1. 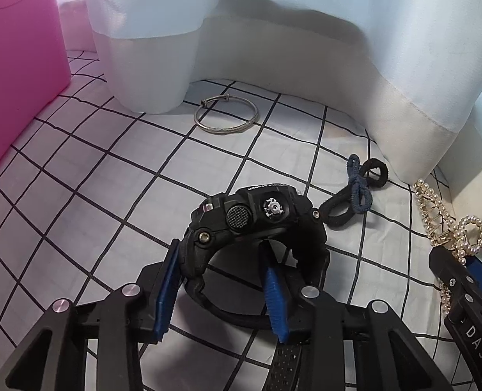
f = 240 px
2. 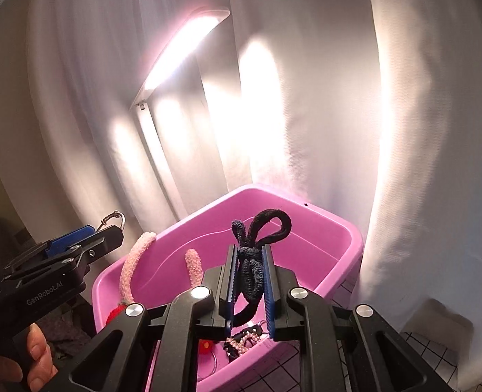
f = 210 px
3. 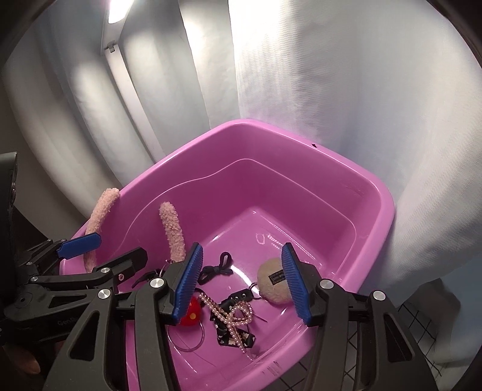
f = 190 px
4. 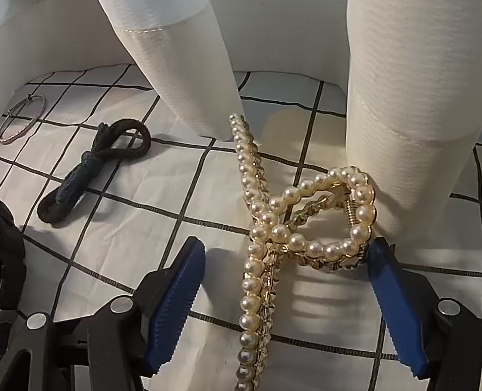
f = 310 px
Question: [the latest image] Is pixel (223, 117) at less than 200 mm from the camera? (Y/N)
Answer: Y

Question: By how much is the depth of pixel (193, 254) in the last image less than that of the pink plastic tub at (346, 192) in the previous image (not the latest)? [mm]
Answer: 78 mm

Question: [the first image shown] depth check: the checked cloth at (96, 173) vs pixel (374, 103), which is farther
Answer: pixel (374, 103)

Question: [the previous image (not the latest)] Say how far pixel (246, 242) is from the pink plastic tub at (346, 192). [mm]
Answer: approximately 208 mm

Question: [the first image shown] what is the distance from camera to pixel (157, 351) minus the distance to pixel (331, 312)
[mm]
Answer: approximately 27 mm

